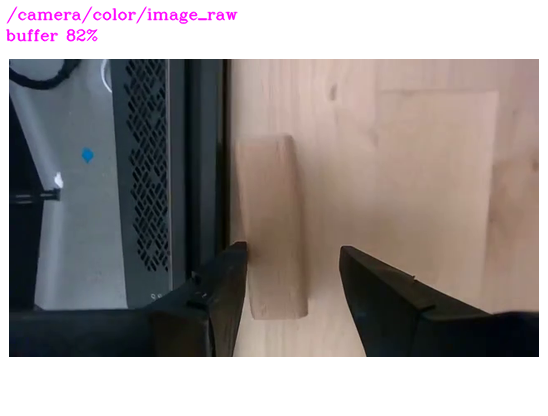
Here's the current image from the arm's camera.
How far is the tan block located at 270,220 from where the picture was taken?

I'd say 11.3 centimeters.

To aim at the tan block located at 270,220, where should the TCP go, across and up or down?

Approximately 1.3 centimeters to the left and 1.3 centimeters up.

